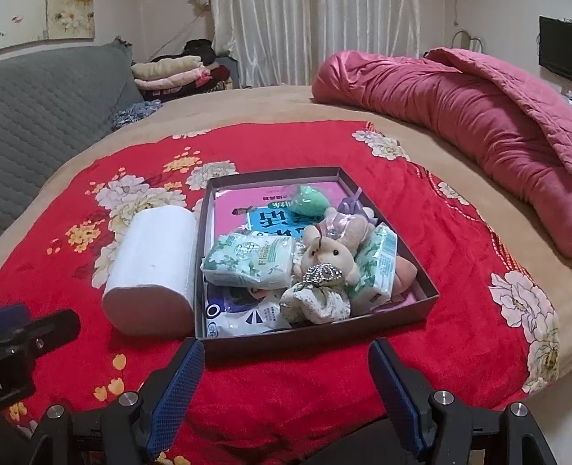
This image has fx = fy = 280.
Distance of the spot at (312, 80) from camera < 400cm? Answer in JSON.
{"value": true}

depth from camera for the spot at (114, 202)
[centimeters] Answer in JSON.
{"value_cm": 49.7}

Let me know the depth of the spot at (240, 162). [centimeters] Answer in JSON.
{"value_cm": 58.4}

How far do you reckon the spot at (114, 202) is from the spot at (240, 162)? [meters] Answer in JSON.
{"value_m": 0.285}

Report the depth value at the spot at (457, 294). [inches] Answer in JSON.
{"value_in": 10.4}

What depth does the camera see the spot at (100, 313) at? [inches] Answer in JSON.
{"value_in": 10.3}

